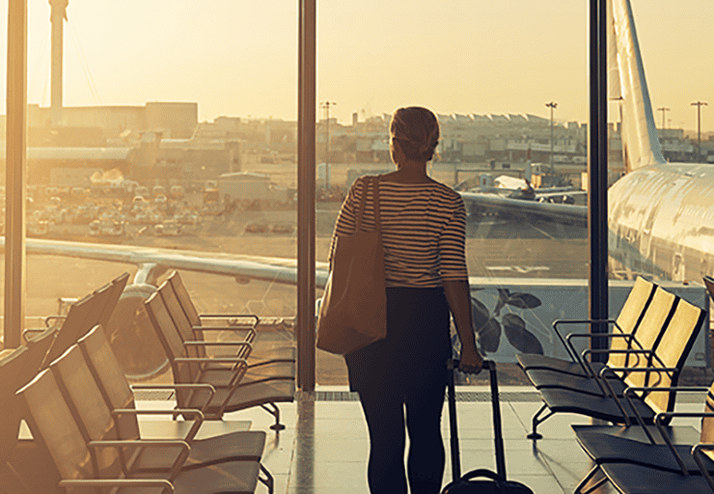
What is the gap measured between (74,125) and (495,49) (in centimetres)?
292

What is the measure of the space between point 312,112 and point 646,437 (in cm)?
351

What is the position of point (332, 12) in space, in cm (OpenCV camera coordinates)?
(-17, -160, 723)

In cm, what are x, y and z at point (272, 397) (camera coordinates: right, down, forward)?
(-43, 77, 535)

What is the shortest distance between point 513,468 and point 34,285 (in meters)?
3.71

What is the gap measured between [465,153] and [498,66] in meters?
0.63

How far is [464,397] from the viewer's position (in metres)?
7.41

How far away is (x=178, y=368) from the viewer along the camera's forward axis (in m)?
5.46

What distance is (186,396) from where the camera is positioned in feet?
17.7

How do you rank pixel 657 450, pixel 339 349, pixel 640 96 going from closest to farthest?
pixel 339 349, pixel 657 450, pixel 640 96

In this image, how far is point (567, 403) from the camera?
16.9 ft

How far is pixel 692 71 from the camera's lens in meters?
7.09

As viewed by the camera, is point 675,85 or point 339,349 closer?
point 339,349

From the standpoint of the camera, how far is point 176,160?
23.5 ft

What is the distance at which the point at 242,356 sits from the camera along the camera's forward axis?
5.81 m

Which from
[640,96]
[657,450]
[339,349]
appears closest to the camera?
[339,349]

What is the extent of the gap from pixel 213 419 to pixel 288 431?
4.19 feet

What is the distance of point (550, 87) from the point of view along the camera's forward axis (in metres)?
7.21

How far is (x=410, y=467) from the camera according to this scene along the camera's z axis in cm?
389

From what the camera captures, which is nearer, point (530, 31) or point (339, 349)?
point (339, 349)

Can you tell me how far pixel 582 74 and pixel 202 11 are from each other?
261 centimetres

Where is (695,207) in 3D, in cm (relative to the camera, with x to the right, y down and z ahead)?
(291, -33, 912)

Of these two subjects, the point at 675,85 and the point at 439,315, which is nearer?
the point at 439,315
